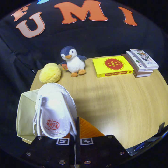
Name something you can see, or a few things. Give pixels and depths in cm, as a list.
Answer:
- yellow book (112, 66): 47.1 cm
- white shoe (56, 109): 12.5 cm
- yellow fluffy ball (50, 73): 43.5 cm
- storage box (25, 114): 26.8 cm
- tabletop (121, 102): 35.7 cm
- plush penguin (73, 61): 44.9 cm

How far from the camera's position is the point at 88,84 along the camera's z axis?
0.46 meters

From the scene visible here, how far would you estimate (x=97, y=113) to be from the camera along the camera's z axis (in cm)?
34.6

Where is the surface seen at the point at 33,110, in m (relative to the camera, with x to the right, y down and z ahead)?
(-0.279, 0.172, 0.338)

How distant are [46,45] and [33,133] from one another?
80.2cm

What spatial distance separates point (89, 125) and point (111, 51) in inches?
27.96

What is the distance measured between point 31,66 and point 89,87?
813mm

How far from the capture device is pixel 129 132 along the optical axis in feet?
0.83

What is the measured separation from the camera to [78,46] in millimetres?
595

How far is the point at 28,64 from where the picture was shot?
2.393 feet

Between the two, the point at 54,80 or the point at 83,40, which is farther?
the point at 83,40

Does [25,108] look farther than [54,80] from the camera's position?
No

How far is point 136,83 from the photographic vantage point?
0.41 m

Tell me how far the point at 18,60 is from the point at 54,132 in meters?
0.99

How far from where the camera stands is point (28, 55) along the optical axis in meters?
0.66

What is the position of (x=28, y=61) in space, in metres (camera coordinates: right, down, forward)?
(-0.662, -0.333, 0.703)

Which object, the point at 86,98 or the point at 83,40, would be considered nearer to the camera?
the point at 86,98

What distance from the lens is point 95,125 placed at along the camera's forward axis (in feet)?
1.02
